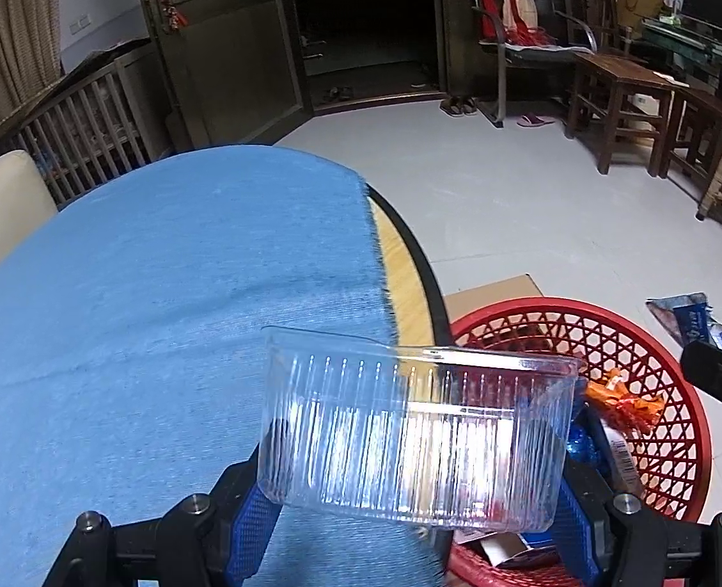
Q1. distance camera the surface at (x=110, y=296)
(1) 22.9 inches
(2) 13.4 inches
(3) 38.9 inches
(4) 66.2 inches
A1. 2

Q2. Tell me the distance from the camera to the surface at (x=74, y=238).
(1) 12.9 inches
(2) 26.9 inches
(3) 39.0 inches
(4) 18.6 inches
A2. 4

Q3. How far into the scene is the red basket at pixel (x=683, y=429), counting from the camera?
(1) 4.8 inches
(2) 8.4 inches
(3) 14.8 inches
(4) 26.1 inches
A3. 2

Q4. Depth ordering question: the surface at (x=256, y=408) in front of the surface at (x=184, y=184) relative to the camera?
(1) Yes
(2) No
A4. 1

Q5. Is the surface at (x=460, y=454) at less than 1 inch from the camera?
(1) No
(2) Yes
A5. 1

Q6. Depth estimate for the surface at (x=248, y=113), please.
(1) 113.3 inches
(2) 75.5 inches
(3) 170.2 inches
(4) 255.6 inches
A6. 2

Q7. The surface at (x=183, y=54) is less than 100 inches from camera, true?
(1) Yes
(2) No
A7. 1

Q8. Estimate, in the real 3D scene, the distance from the surface at (x=74, y=238) to the red basket at pixel (x=683, y=429).
(1) 3.0 inches
(2) 6.4 inches
(3) 13.8 inches
(4) 29.7 inches
A8. 4

